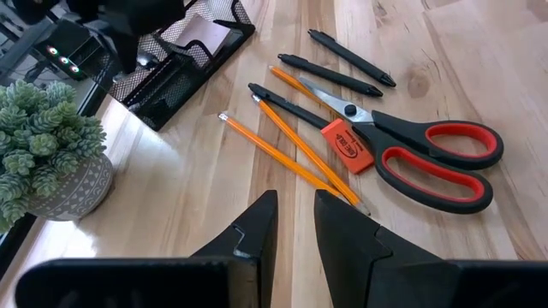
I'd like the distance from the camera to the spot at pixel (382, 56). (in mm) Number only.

279

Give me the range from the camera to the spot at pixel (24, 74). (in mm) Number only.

3128

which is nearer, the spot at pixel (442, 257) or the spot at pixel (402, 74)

spot at pixel (442, 257)

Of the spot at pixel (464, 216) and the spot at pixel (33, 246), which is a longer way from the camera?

spot at pixel (33, 246)

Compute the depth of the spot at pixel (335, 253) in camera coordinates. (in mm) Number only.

81

